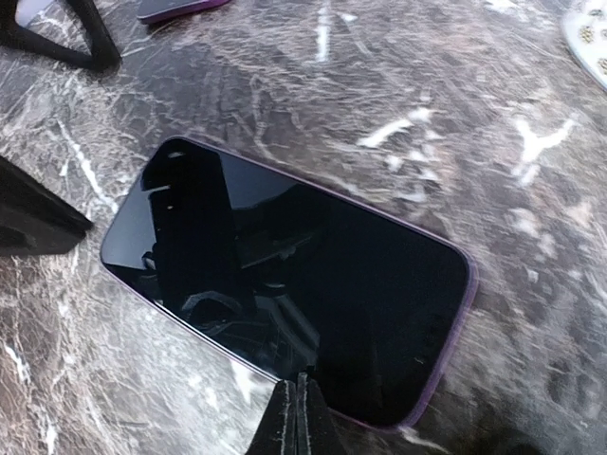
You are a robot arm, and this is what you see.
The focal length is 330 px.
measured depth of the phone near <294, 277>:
12 centimetres
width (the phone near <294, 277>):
7 centimetres
